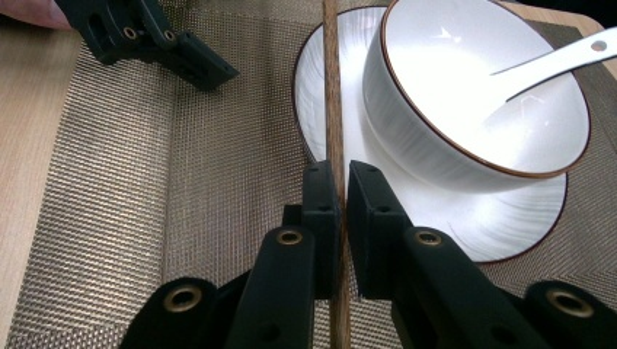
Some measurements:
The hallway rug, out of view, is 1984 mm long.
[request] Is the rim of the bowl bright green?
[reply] No, the bowl's rim is brown.
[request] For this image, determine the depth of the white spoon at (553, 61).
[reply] Approx. 6.6 inches.
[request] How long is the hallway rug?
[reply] The hallway rug is 1984 mm long.
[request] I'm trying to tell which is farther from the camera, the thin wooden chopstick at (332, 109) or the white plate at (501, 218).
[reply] The white plate.
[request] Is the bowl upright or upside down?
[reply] The bowl is upright.
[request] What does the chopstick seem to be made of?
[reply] It seems to be made of wood.
